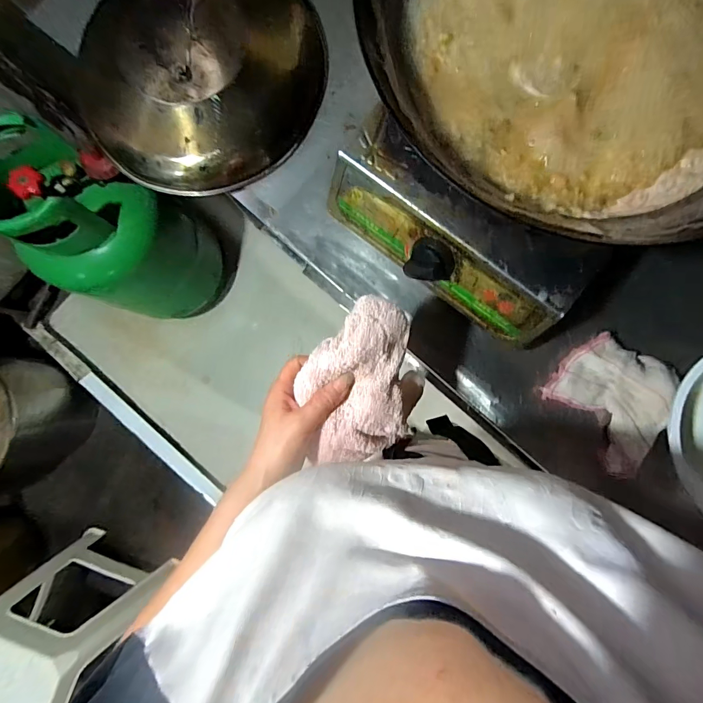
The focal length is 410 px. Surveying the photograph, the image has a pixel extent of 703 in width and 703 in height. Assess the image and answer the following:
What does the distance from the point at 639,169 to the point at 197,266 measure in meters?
1.082

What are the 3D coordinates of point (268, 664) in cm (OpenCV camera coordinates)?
(-3.5, 13.2, 18.3)

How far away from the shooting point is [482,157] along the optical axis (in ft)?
1.111

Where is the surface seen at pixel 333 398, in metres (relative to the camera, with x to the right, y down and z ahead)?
(-0.016, 0.042, 0.385)

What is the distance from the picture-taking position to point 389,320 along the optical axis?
0.391 m

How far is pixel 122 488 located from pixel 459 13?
1.609 meters

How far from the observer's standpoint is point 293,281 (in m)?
1.428

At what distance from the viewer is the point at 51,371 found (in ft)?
4.926

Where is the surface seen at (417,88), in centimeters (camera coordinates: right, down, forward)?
(5.6, -22.1, 33.7)

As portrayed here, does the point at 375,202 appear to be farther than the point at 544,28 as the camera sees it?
Yes

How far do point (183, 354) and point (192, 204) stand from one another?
1.687 ft

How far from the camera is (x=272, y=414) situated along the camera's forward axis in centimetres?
39.1

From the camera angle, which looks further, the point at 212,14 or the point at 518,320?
the point at 212,14

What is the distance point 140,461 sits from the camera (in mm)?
1491

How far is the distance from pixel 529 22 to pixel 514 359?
0.346 m

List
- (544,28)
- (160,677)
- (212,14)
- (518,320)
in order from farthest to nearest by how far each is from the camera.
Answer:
(212,14) → (518,320) → (544,28) → (160,677)

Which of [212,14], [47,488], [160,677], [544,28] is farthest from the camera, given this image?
[47,488]

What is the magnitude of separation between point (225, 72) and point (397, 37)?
29.2cm

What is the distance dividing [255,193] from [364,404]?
13.69 inches

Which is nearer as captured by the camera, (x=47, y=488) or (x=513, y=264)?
(x=513, y=264)

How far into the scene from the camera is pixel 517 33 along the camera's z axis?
34.2cm

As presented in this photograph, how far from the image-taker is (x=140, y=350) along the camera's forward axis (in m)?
1.421

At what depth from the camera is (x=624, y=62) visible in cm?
33.5
